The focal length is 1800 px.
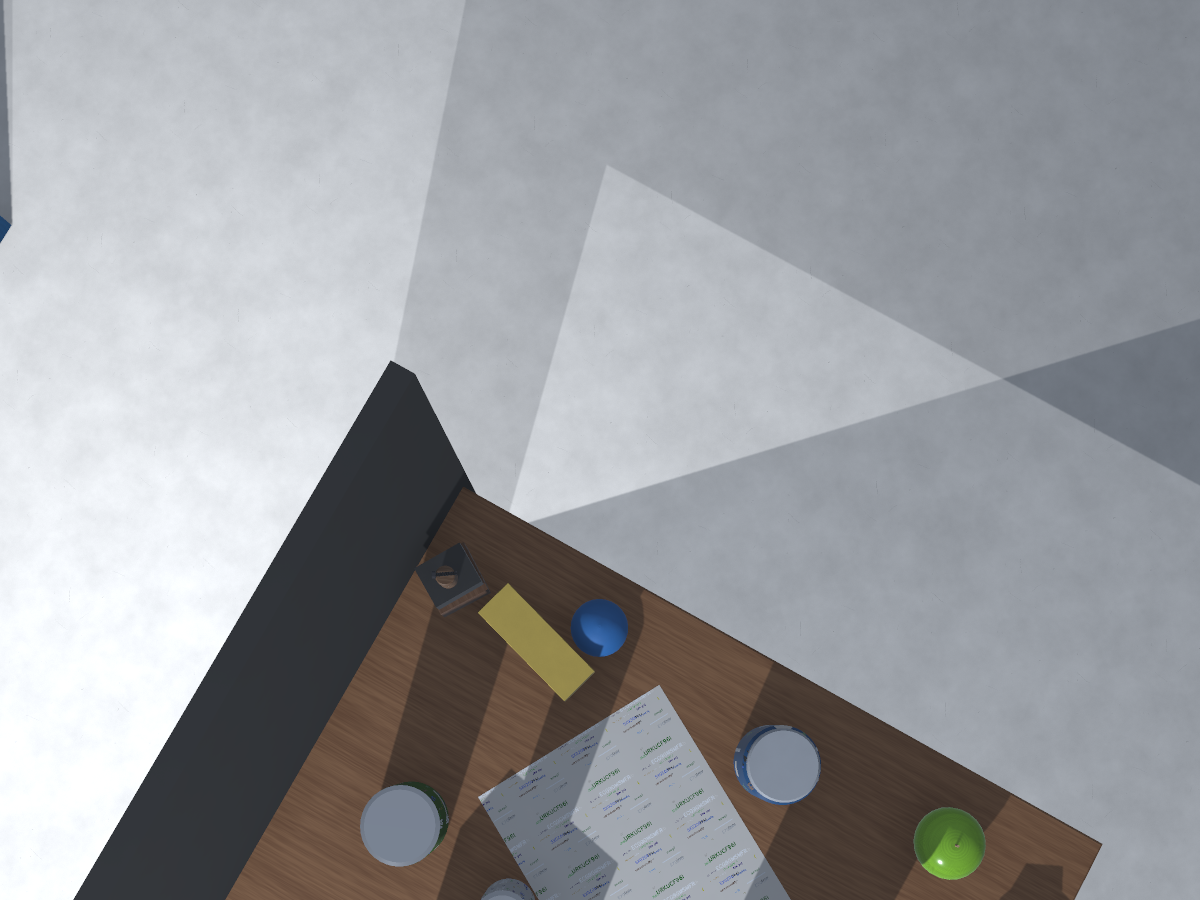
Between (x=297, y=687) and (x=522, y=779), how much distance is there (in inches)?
13.70

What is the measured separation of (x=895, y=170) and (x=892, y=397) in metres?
0.326

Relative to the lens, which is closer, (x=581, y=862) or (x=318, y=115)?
(x=581, y=862)

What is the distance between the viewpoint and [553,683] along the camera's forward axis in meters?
1.733

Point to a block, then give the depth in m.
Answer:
(457, 564), 1.724 m

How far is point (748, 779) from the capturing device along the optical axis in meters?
1.667

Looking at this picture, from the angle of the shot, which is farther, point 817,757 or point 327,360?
point 327,360

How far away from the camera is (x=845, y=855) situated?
1.770 metres

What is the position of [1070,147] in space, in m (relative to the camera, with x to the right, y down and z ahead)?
(0.667, -0.429, 2.557)

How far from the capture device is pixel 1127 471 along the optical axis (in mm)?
2488

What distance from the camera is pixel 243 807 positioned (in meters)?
1.570

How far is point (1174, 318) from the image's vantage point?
2521mm

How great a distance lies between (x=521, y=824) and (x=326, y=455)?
855 mm

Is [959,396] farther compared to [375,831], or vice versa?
[959,396]

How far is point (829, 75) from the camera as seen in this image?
257.2 centimetres

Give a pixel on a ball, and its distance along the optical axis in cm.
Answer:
(599,627), 174.5 cm

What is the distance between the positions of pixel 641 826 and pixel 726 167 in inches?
43.42

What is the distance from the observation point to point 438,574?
1677mm

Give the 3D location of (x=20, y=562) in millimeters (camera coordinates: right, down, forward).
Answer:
(-791, 154, 2464)
